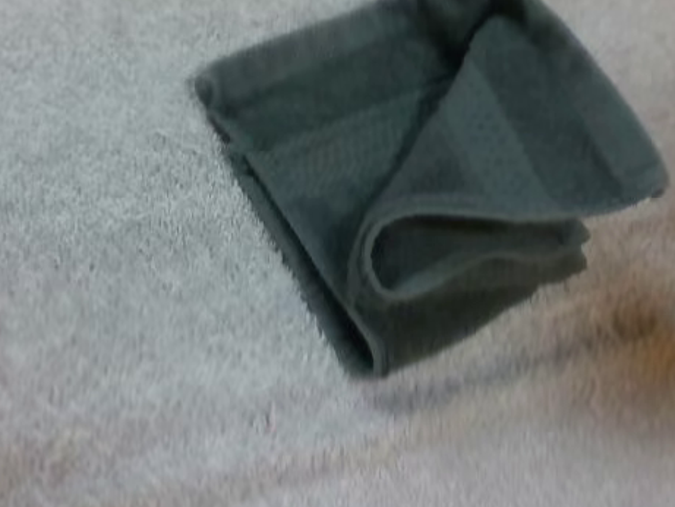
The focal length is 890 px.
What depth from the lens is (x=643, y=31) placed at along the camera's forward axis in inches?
20.70

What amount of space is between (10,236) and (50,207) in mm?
19

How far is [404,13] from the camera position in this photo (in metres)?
0.451

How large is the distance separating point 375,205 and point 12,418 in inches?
7.07

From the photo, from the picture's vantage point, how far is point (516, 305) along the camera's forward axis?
0.447 meters

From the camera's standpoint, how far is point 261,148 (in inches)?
15.84

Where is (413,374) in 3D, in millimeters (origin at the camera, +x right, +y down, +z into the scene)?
(36, 57, 415)

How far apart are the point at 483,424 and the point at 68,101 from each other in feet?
0.774

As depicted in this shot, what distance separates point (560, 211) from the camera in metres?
0.444

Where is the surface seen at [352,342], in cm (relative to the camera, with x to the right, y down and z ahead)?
(0.7, 4.0, 40.5)

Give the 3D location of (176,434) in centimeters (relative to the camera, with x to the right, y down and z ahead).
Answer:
(-6.5, 7.3, 36.4)

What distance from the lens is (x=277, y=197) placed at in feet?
1.309

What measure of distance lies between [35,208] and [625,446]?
0.309 m

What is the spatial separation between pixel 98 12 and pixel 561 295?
0.261 m

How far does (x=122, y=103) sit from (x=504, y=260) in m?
0.195

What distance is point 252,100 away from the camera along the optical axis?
40.7cm

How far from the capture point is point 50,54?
37.9 cm

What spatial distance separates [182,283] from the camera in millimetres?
379
